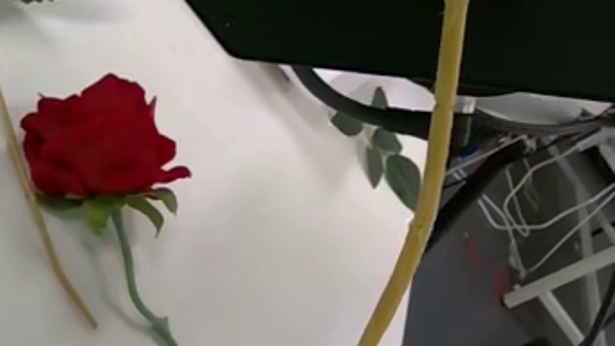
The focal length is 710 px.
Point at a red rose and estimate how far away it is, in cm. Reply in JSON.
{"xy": [110, 137], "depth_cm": 36.9}
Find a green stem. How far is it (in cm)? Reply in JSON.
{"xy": [161, 328], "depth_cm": 40.0}
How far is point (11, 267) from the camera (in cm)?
34.7
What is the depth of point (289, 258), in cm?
54.0
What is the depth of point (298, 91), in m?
0.69
